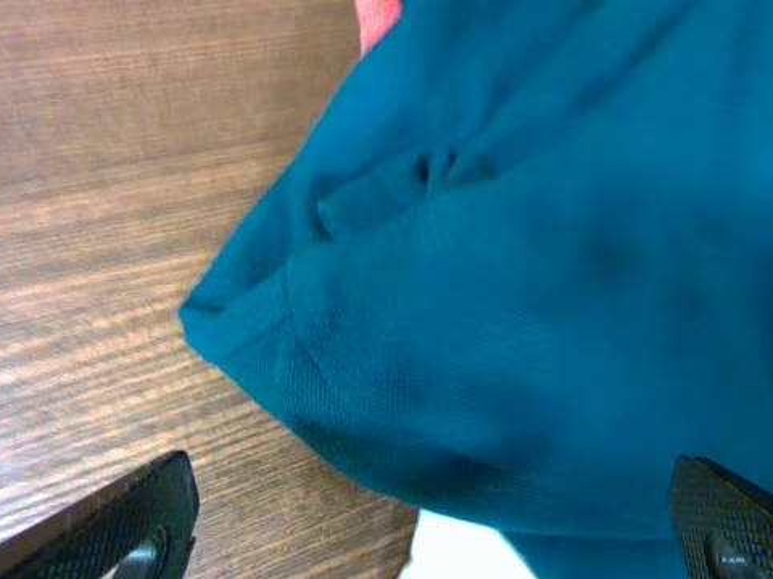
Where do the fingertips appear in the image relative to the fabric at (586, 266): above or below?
below
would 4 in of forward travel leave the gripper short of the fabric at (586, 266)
no
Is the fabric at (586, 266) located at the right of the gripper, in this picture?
yes
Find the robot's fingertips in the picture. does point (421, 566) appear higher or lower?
lower
